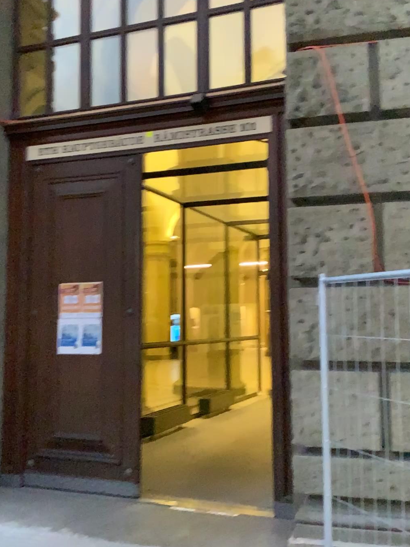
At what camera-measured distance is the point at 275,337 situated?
4.01 metres

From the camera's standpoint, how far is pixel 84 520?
15.1 ft

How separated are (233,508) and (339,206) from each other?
2.36 m

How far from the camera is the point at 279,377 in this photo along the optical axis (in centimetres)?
400

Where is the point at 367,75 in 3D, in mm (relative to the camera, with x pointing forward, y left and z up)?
(3995, -1005, 1226)

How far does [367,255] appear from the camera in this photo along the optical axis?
3928mm

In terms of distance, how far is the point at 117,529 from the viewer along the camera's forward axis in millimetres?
4422

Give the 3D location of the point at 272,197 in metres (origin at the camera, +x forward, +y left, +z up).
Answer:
(4.07, -0.43, 0.48)

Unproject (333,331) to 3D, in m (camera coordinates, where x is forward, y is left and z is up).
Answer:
(3.78, -0.75, -0.33)

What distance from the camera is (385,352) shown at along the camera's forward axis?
3.56 metres

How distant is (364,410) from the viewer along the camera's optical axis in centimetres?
375

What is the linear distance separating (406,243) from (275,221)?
2.59ft

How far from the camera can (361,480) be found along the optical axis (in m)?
3.75

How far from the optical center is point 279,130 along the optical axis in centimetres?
407
